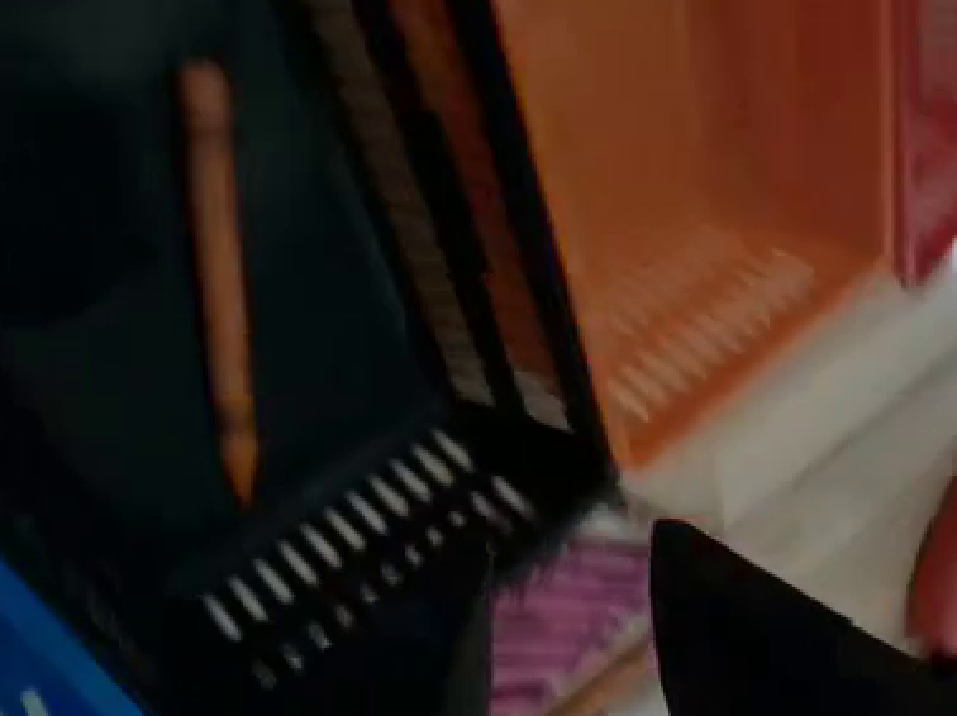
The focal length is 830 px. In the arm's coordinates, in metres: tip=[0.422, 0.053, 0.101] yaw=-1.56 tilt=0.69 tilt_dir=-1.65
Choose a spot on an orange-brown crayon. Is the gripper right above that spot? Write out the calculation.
Orange-brown crayon: pixel (216, 279)
Going straight down, the gripper lands at: (251, 347)
Error right in the picture: about -0.006 m
Error up in the picture: about 0.017 m
Picture right, in the arm's axes = (cos(yaw), sin(yaw)) = (cos(-1.56), sin(-1.56)) = (0.011, -1.000)
Picture up, in the arm's axes = (-sin(yaw), cos(yaw)) = (1.000, 0.011)
Move = error right * picture right + error up * picture up = -0.006 * (0.011, -1.000) + 0.017 * (1.000, 0.011) = (0.017, 0.006) m
New position = tip + move = (0.422, 0.053) + (0.017, 0.006) = (0.439, 0.059) m
Distance to move = sqrt(0.017^2 + 0.006^2) = 0.018 m
Lined up (within 0.02 m)? 0.018 < 0.02, so yes
